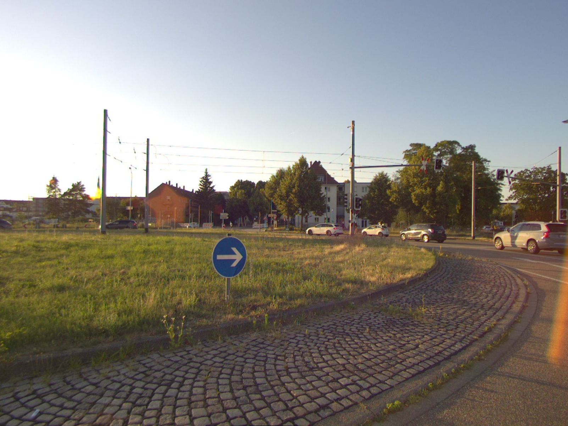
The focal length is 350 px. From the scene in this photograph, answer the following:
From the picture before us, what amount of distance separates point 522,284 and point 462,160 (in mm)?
45619

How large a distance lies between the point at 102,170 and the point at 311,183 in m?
37.4

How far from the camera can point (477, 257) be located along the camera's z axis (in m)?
14.0

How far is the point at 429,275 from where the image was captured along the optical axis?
8.67 m

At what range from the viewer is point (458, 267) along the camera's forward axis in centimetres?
1067

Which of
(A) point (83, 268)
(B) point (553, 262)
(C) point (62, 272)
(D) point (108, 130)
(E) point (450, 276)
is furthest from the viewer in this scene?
(D) point (108, 130)

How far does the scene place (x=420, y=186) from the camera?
45.6 m

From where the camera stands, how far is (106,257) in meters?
8.97

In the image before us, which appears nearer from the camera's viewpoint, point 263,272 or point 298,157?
point 263,272

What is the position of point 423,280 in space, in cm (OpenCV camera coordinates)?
(311, 146, 797)

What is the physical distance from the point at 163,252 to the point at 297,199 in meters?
47.3

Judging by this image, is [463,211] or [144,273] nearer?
[144,273]

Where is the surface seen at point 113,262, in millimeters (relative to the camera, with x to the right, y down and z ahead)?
(-3952, 1109, 7906)

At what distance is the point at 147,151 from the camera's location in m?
32.8

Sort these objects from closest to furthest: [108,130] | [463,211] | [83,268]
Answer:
[83,268] → [108,130] → [463,211]

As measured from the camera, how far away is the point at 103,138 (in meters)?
23.9

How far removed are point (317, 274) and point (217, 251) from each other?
115 inches

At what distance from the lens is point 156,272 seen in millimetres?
6834

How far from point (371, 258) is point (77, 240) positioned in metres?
10.5

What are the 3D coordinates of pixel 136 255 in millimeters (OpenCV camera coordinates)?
(-4018, 1113, 9359)

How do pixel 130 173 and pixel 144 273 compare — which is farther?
pixel 130 173

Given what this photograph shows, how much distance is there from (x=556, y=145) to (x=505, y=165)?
626 centimetres

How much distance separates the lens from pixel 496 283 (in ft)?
26.5
